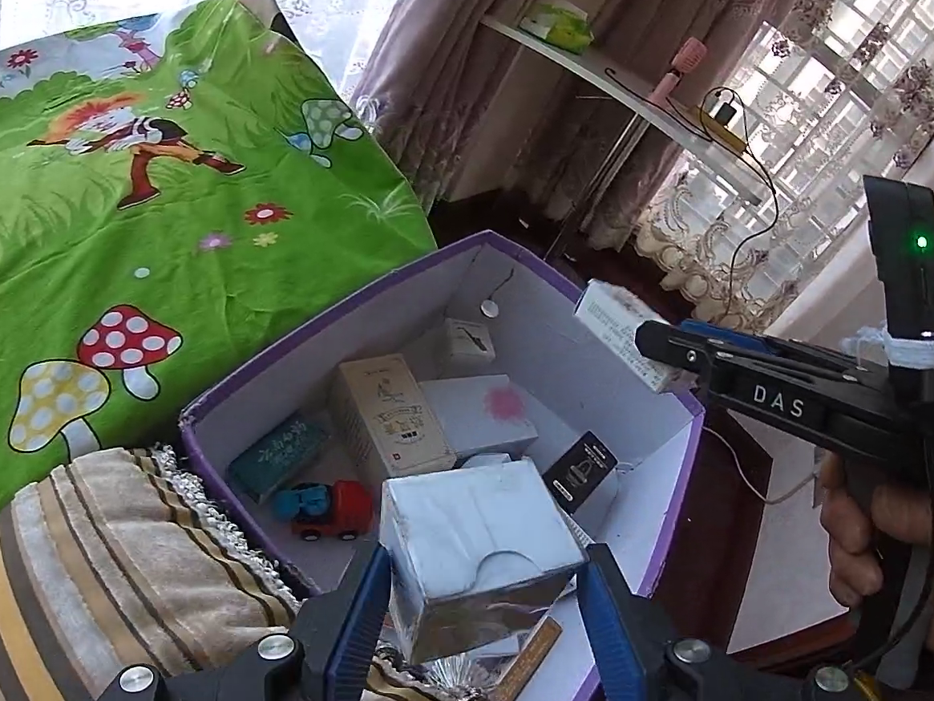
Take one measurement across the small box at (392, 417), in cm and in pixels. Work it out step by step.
True size ≈ 6.5 cm
Endpoints: (343, 442), (426, 401)
Size in pixels = sqrt((426 - 343)^2 + (442 - 401)^2) = 93 px
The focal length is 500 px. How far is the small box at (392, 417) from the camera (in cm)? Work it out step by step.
Depth = focal length * true size / size in pixels = 500 * 6.5 / 93 = 34.9 cm
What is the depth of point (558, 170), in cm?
153.6
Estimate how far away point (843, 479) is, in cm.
16.5
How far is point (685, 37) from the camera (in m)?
1.028
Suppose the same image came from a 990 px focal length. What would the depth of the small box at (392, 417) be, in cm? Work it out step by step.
Depth = focal length * true size / size in pixels = 990 * 6.5 / 93 = 69.2 cm
